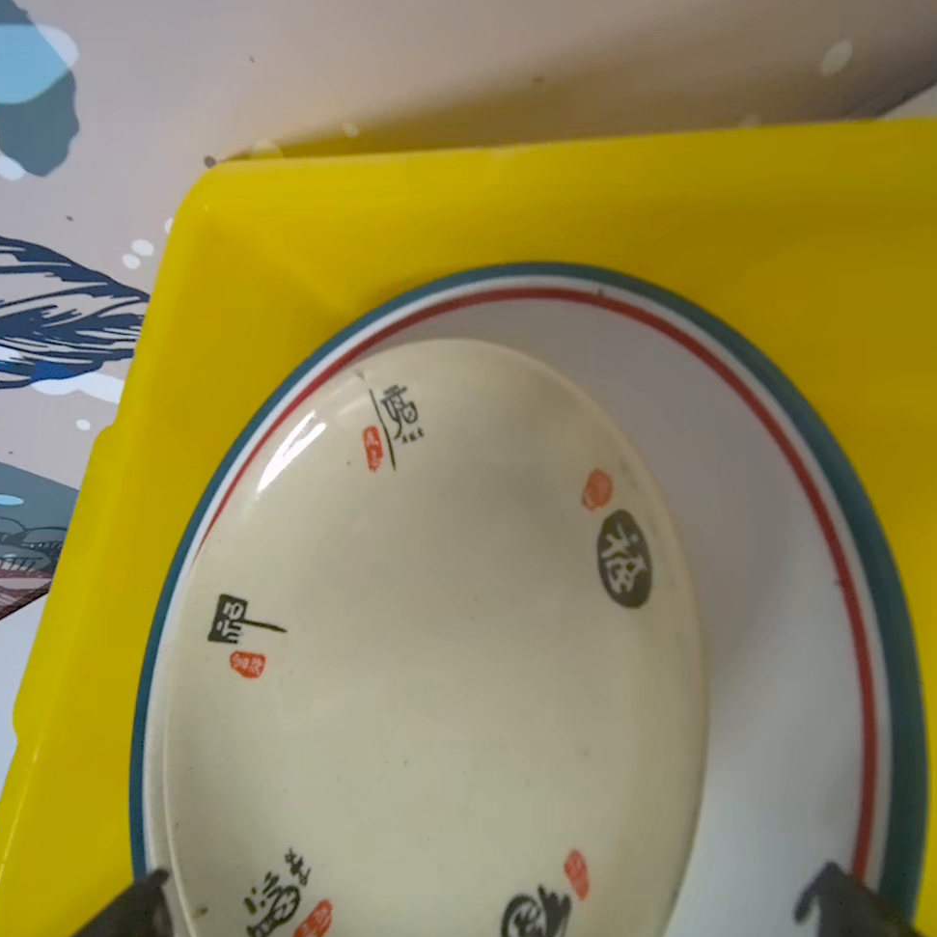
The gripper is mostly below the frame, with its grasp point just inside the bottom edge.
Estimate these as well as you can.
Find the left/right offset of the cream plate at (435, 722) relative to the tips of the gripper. Left by 1.4 cm.
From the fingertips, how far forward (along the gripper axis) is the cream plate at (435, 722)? 5.2 cm.
